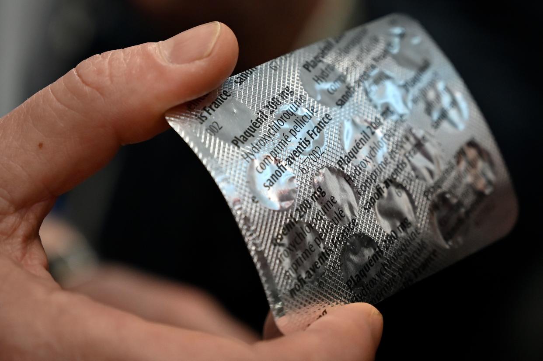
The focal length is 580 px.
Input: How much distance separates the camera from the foil blister pack at (350,166)? Use inches. Return JSON.
Output: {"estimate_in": 5.6}
Input: check: width of the foil blister pack at (350,166) < 6 inches? Return JSON.
Output: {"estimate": true}
